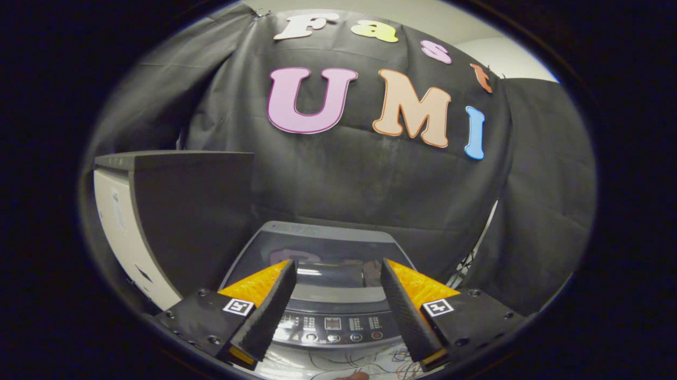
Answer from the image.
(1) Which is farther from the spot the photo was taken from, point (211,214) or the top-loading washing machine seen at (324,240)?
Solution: the top-loading washing machine seen at (324,240)
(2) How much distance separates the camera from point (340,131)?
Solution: around 54.7 centimetres
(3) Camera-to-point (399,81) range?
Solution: around 48.0 centimetres
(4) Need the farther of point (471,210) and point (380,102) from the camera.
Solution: point (471,210)
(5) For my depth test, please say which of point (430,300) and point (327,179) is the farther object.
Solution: point (327,179)
